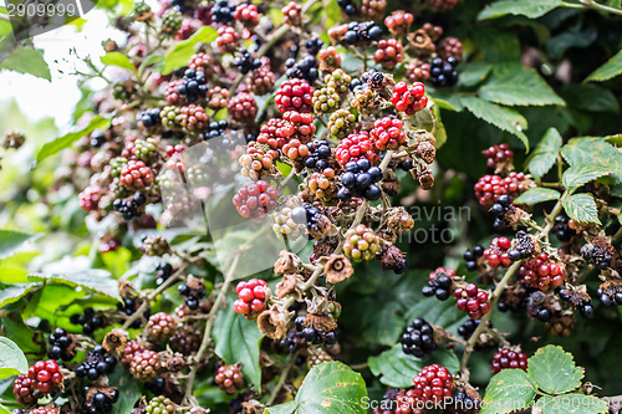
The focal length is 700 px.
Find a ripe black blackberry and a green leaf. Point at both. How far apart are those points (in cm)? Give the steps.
Ripe black blackberry: at (361, 180), depth: about 21.8 cm
Green leaf: at (327, 392), depth: about 24.6 cm
Gap across the image: about 7.4 cm
Depth gap = 24.6 - 21.8 = 2.8 cm
Straight-line distance = sqrt(gap across the image^2 + depth gap^2) = sqrt(7.4^2 + 2.8^2) = 7.9 cm
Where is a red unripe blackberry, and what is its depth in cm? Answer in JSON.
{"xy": [541, 272], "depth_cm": 24.8}
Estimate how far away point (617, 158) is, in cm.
26.5
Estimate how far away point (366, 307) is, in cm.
32.3
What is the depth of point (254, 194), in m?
0.244
